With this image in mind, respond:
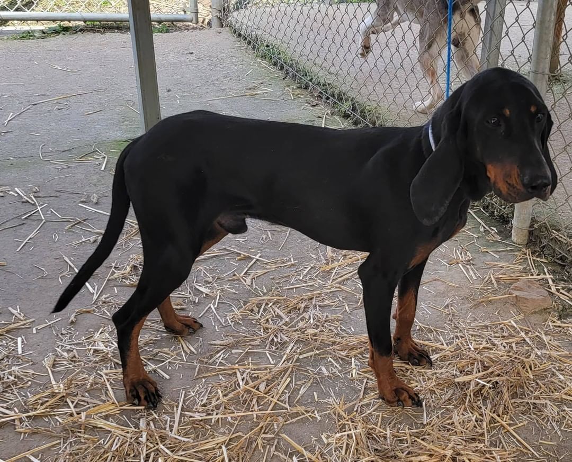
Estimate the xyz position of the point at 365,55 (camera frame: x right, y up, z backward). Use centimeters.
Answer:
(94, 206, -681)

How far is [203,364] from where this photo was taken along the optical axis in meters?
2.72

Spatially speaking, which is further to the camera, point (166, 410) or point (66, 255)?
point (66, 255)

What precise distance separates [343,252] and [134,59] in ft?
8.07

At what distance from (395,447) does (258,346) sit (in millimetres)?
859

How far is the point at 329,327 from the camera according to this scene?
9.80 feet

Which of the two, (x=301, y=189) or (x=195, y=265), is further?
(x=195, y=265)

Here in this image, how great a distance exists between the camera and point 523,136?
6.44 ft

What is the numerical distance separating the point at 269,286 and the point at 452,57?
3.62m

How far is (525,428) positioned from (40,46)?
25.6ft

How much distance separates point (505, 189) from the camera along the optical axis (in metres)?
1.98

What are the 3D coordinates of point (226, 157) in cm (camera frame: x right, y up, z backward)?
(-24, 30, -237)

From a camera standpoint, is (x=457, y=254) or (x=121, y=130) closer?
(x=457, y=254)

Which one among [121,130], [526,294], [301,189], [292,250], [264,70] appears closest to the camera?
[301,189]

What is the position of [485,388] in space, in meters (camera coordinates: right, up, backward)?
(0.88, -0.69, -2.54)

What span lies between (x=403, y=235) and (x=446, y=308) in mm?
1039

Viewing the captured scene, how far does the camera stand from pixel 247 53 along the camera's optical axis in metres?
8.04

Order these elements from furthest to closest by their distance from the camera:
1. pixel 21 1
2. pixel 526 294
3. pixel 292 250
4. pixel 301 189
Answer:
1. pixel 21 1
2. pixel 292 250
3. pixel 526 294
4. pixel 301 189

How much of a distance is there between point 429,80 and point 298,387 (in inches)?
161

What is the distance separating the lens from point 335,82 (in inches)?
258

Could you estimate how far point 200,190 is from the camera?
7.78 feet

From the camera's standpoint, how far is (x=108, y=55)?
768 cm

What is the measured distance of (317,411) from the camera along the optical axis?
2453mm
